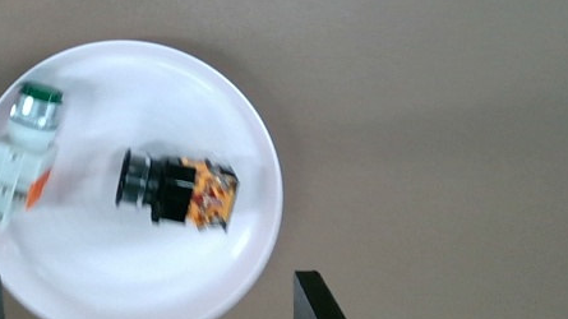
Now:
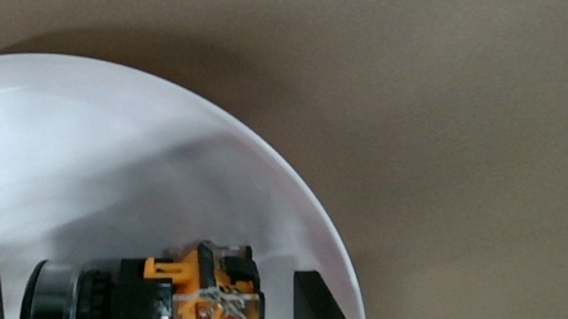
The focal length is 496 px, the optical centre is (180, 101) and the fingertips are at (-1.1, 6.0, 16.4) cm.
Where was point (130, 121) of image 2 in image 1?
[186, 88]
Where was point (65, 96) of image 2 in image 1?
[158, 68]
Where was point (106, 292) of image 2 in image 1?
[163, 169]
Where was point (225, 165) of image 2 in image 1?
[228, 118]
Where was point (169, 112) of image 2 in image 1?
[207, 87]
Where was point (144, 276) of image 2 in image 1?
[181, 165]
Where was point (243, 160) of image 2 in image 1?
[237, 116]
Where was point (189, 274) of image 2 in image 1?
[203, 167]
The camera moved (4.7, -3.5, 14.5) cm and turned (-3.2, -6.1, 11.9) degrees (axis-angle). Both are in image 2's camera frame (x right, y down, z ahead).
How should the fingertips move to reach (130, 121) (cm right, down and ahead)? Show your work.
Match in image 1: (186, 88)
Lens distortion: small
With the camera's turn undone = (186, 88) rotated by (3.2, 6.1, -11.9) degrees = (233, 54)
Disparity in x = 233 − 130 = 103 px
Pixels from centre = 233 − 180 = 53 px
Depth = (focal length × move right − pixels from centre × move ahead) / disparity = (496 × 4.7 − 53 × 14.5) / 103 = (2331.2 − 768.5) / 103 = 1562.7 / 103 = 15.2 cm
Right of the camera = (x − centre x) × depth / focal length = (130 − 180) × 15.2 / 496 = -1.5 cm
Down from the camera = (y − centre y) × depth / focal length = (121 − 101) × 15.2 / 496 = 0.6 cm
From the fingertips = (right, down, depth) − fingertips = (-1.5, 0.6, 15.2) − (-1.1, 6.0, 16.4) = (-0.4, -5.4, -1.2) cm
Would closing now pinch that exact spot? no
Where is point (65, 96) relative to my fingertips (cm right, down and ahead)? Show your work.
Match in image 1: (158, 68)
Lens distortion: small
With the camera's turn undone = (158, 68) rotated by (3.2, 6.1, -11.9) degrees = (201, 40)
Disparity in x = 201 − 65 = 136 px
Pixels from centre = 201 − 180 = 21 px
Depth = (focal length × move right − pixels from centre × move ahead) / disparity = (496 × 4.7 − 21 × 14.5) / 136 = (2331.2 − 304.5) / 136 = 2026.7 / 136 = 14.9 cm
Right of the camera = (x − centre x) × depth / focal length = (65 − 180) × 14.9 / 496 = -3.5 cm
Down from the camera = (y − centre y) × depth / focal length = (96 − 101) × 14.9 / 496 = -0.2 cm
From the fingertips = (right, down, depth) − fingertips = (-3.5, -0.2, 14.9) − (-1.1, 6.0, 16.4) = (-2.4, -6.2, -1.5) cm
Would closing now pinch that exact spot? no
